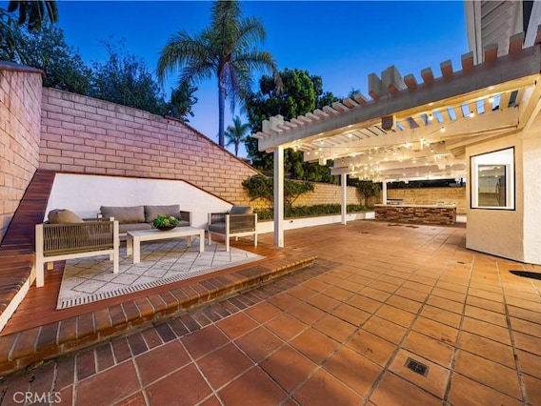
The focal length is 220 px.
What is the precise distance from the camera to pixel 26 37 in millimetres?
5387

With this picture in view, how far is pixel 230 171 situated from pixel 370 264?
4.85 metres

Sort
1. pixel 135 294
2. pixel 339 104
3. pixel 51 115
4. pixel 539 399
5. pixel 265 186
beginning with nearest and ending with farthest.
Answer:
pixel 539 399 < pixel 135 294 < pixel 339 104 < pixel 51 115 < pixel 265 186

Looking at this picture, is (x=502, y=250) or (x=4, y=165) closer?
(x=4, y=165)

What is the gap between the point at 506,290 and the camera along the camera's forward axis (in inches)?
105

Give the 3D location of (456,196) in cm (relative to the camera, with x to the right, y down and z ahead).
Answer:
(988, -32, 1131)

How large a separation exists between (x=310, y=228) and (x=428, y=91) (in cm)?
580

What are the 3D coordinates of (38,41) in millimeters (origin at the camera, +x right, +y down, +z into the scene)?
(-5958, -4153, 5617)

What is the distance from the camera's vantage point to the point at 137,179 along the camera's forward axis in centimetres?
516

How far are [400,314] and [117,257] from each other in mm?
3404

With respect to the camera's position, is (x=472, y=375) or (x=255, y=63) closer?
(x=472, y=375)

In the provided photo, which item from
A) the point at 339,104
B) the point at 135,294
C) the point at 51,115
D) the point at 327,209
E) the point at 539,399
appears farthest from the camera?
the point at 327,209

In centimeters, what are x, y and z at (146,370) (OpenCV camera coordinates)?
(-82, 111, 144)

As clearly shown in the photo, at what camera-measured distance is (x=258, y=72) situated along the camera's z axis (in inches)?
292

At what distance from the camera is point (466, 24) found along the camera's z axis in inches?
200

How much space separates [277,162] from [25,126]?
4348 mm

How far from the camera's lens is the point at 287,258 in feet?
11.9

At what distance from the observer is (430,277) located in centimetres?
310

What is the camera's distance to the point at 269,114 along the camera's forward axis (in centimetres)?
895

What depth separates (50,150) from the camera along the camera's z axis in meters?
4.46

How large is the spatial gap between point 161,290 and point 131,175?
3872 millimetres

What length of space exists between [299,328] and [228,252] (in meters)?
2.37

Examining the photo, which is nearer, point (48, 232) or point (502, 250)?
point (48, 232)
